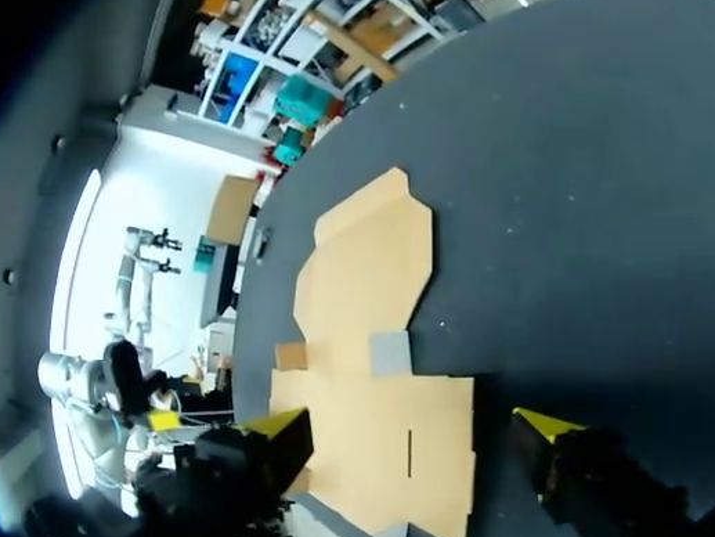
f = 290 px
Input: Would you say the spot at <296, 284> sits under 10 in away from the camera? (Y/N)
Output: N
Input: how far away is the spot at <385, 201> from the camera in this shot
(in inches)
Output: Looks like 13 in.
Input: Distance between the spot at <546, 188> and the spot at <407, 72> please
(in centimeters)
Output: 34 cm
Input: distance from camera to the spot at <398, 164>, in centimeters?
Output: I'd say 32 cm.
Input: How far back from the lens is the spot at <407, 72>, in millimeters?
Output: Depth: 384 mm.
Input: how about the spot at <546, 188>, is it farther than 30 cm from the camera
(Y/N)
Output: N
